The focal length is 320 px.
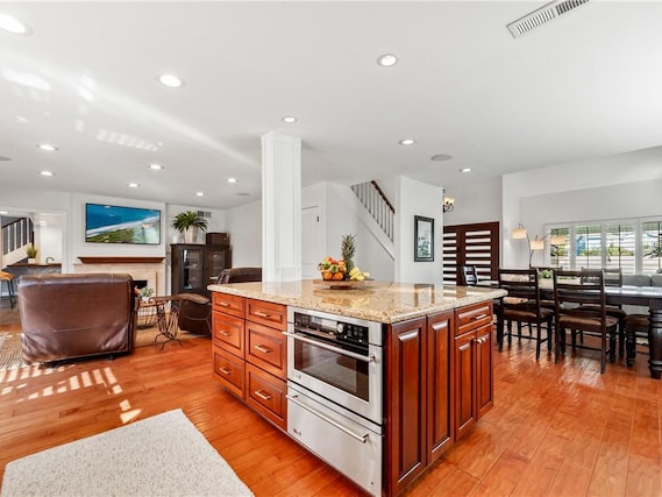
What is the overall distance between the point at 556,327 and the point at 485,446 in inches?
84.5

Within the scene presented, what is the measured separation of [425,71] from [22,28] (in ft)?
7.73

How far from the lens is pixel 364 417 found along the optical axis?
151 cm

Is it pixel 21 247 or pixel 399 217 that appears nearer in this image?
pixel 399 217

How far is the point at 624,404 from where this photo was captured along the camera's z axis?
2.54 metres

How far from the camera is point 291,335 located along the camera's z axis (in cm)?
190

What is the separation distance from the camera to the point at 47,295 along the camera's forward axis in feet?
10.4

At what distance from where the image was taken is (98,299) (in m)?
3.42

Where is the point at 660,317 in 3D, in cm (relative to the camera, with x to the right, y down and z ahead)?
(303, 63, 308)

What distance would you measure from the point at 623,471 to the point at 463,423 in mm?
795

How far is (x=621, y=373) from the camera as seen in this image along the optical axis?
10.6 feet

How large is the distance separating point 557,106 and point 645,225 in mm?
5486

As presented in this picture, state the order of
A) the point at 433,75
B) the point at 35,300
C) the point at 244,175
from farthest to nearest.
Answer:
the point at 244,175 > the point at 35,300 > the point at 433,75

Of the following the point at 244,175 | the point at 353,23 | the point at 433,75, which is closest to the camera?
the point at 353,23

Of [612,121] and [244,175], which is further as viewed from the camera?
[244,175]

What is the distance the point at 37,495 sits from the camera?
152 centimetres

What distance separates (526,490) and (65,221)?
7639 mm

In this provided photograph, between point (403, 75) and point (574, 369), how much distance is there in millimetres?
3240

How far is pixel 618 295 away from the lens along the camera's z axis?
327cm

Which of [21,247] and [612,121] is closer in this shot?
[612,121]

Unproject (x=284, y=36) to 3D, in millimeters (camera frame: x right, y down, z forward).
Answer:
(-268, -1205, 1838)

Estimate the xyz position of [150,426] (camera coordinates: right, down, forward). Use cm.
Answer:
(-121, 119, 213)

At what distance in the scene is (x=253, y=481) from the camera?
165cm
